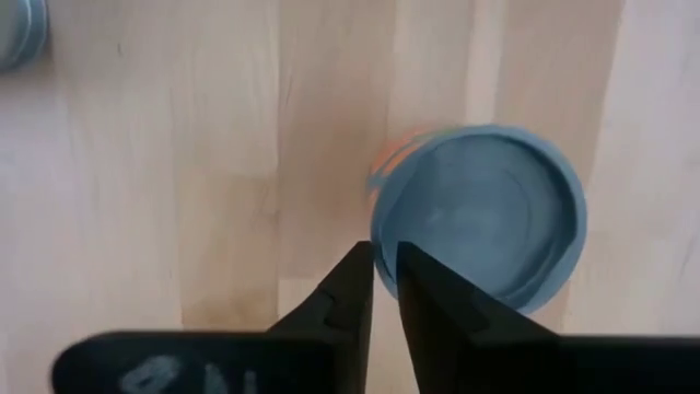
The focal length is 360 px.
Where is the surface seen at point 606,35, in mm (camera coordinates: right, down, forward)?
(105, -67, 146)

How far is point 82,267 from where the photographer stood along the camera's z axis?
169mm

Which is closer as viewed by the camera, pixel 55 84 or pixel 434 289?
pixel 434 289

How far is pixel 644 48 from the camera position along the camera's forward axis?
147 millimetres

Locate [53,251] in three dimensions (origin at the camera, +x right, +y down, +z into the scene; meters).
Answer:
(-0.142, 0.025, 0.168)

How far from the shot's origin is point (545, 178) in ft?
0.406

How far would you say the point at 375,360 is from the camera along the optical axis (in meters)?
0.179

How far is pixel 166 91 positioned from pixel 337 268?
120mm

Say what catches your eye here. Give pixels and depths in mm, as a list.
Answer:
- orange-labelled can [480,219]: 126 mm

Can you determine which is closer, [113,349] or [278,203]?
[113,349]

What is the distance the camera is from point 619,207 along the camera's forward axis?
0.162 m

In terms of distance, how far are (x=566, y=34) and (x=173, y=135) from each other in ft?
0.563

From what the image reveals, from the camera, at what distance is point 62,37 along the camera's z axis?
0.147 m

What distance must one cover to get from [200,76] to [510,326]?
14.8 centimetres

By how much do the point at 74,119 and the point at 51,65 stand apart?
0.023 meters

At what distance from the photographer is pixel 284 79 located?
5.93 inches

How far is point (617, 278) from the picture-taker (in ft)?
0.556

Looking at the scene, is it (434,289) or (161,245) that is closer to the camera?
(434,289)
